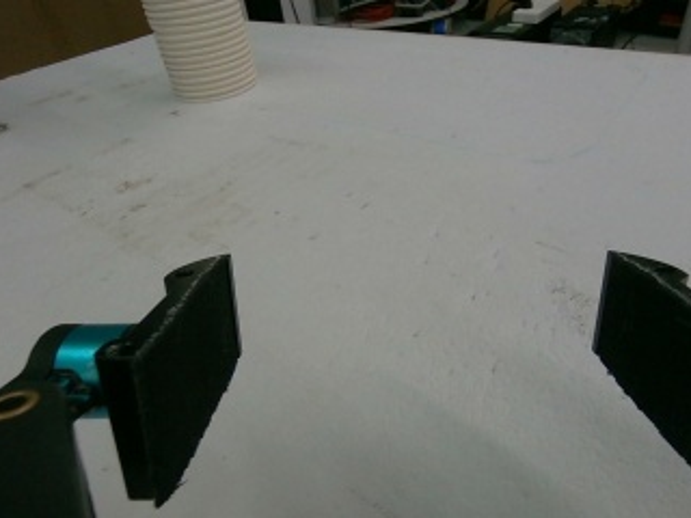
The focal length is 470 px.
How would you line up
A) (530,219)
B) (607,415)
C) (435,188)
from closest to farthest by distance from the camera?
(607,415) → (530,219) → (435,188)

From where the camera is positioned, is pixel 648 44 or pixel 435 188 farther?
pixel 648 44

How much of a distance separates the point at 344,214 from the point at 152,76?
34.0 cm

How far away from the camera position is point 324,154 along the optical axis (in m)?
0.283

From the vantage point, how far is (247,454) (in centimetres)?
13.8

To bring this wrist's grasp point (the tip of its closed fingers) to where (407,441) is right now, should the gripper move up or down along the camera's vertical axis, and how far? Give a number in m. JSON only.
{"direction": "down", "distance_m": 0.046}

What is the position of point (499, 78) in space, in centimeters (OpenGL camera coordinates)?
(11.5, 13.4, -34.3)

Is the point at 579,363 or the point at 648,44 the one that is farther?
the point at 648,44

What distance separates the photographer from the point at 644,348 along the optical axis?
0.270ft

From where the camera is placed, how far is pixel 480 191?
23.0 cm

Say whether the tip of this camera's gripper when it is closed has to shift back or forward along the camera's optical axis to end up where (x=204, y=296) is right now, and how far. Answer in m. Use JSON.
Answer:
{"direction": "back", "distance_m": 0.025}

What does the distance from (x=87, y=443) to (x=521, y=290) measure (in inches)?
5.97

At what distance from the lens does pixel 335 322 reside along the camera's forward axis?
0.174m

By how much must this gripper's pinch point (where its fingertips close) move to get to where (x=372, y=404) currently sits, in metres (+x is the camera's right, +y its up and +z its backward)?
(-0.005, -0.039, -0.033)

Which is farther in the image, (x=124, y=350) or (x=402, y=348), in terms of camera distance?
(x=402, y=348)

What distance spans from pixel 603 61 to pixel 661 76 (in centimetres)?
4.8

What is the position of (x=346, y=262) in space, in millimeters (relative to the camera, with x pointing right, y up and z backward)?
(1, -1, -200)

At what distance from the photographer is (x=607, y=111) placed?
0.918 ft

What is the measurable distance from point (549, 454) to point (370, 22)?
2.974m

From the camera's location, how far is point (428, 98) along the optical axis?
13.03 inches

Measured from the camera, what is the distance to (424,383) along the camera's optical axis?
0.148 m

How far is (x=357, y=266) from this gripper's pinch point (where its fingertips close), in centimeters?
8.6

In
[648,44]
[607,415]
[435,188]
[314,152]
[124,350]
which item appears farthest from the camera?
[648,44]

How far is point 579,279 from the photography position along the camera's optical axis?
0.569 ft

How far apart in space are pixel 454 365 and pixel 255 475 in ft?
0.225

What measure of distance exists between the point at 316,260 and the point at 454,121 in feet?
0.494

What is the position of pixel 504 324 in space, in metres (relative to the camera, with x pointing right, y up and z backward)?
(0.056, -0.023, -0.162)
